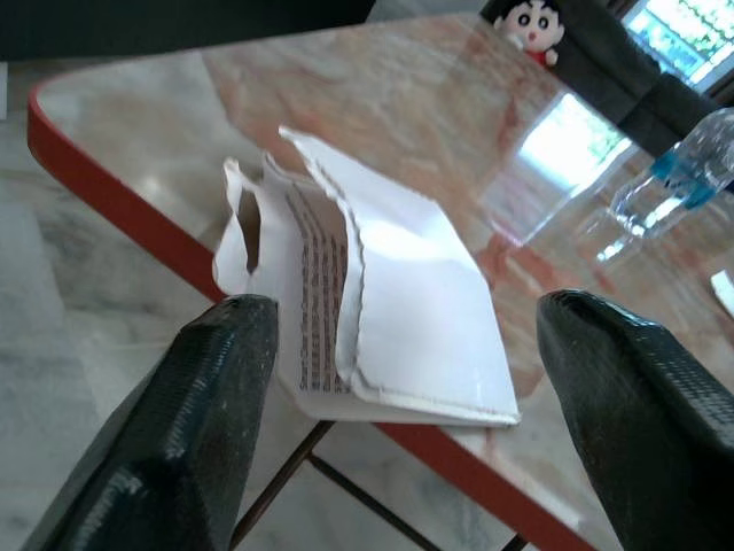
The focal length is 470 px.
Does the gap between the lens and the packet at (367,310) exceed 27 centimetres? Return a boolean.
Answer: False
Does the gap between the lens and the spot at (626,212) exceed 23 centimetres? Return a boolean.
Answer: True
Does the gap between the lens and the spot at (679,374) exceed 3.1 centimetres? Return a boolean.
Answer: True
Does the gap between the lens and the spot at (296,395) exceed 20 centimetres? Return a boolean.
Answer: False
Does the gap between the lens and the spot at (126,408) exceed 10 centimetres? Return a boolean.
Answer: False
